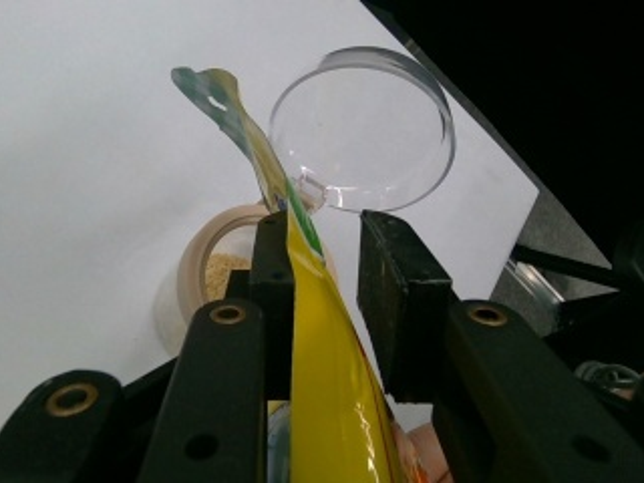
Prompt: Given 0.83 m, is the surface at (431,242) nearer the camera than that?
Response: yes

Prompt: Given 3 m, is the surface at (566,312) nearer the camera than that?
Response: yes

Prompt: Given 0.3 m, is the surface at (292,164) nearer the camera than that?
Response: yes

